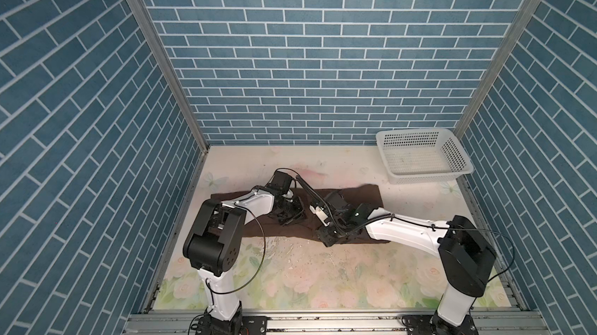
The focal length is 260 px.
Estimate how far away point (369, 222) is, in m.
0.590
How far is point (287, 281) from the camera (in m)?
0.845
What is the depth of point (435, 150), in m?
1.214
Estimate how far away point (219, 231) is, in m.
0.945
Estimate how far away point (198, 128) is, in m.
1.171
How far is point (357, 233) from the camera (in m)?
0.634
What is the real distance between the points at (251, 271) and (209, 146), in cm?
66.9
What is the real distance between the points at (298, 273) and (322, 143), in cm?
63.2
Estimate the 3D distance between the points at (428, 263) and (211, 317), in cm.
68.4
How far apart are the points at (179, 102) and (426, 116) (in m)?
1.041
